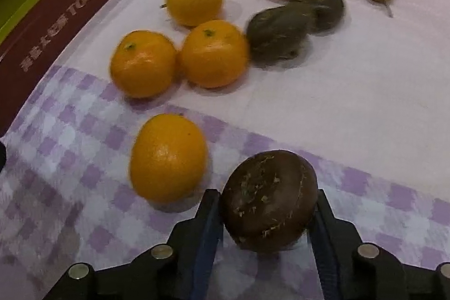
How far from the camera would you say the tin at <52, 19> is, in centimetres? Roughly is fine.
I'd say 17 cm.
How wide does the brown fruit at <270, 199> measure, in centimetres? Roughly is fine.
I'd put it at 3 cm.
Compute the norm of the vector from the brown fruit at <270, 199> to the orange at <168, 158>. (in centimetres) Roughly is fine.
About 5 cm, straight-line.
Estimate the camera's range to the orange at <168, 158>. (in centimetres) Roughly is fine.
About 11 cm.
